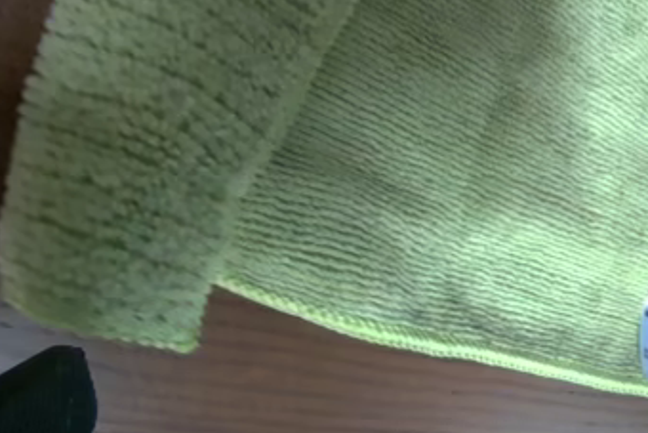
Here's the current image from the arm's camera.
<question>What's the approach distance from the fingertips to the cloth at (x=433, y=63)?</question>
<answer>About 3.2in, forward only.</answer>
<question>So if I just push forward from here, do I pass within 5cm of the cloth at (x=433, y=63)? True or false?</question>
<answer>True</answer>
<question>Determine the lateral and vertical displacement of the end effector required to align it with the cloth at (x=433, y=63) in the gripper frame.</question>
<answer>Go 0.7in right and 0.9in up.</answer>
